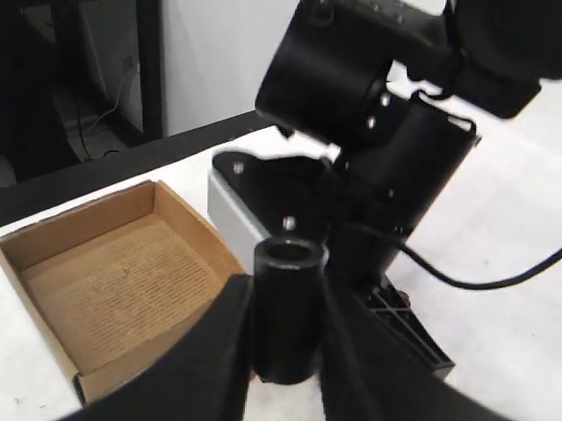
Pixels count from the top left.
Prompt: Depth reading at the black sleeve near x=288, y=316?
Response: 101 millimeters.

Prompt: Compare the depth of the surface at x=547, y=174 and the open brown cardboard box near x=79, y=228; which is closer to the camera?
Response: The open brown cardboard box near x=79, y=228.

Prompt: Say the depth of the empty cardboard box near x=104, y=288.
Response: 389 millimeters.

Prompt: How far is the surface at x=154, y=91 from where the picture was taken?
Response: 1529 millimeters.

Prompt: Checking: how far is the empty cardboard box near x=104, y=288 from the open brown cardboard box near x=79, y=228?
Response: 69 millimeters.

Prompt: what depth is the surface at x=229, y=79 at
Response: 1232 millimeters.

